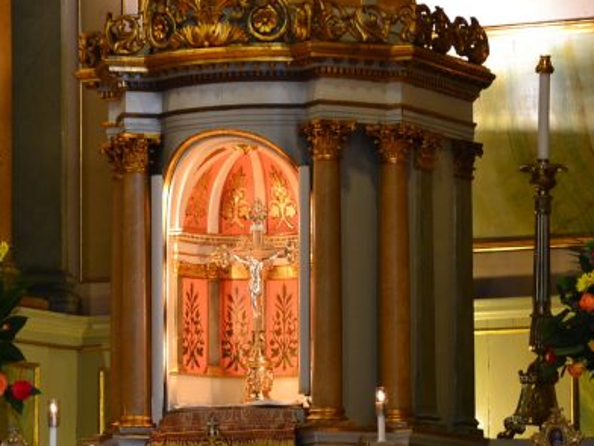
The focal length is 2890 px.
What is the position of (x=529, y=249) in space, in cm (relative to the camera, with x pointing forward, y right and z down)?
(1997, 161, 18)

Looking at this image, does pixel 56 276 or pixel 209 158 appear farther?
pixel 56 276

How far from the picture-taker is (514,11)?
20.3 m

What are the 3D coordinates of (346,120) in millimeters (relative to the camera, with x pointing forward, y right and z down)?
(16367, 279, -579)

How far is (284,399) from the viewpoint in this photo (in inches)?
676

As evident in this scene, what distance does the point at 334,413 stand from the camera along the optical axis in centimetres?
1611

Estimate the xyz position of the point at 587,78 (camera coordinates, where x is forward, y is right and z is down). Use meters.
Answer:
(20.02, 2.01, -1.00)

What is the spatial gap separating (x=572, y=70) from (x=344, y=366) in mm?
4508

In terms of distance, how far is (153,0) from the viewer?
16850mm

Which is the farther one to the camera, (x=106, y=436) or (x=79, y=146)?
(x=79, y=146)

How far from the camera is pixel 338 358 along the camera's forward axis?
1622 centimetres

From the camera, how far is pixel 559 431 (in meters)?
15.9

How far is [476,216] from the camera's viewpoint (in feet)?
65.9

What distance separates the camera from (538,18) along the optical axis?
2020 cm

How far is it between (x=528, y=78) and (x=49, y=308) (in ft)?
12.3

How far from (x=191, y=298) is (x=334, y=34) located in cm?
191

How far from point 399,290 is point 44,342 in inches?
174

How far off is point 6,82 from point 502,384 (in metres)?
4.04

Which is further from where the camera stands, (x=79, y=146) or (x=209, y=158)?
(x=79, y=146)

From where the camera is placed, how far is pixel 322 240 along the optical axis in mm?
16317

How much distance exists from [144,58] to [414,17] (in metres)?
1.57
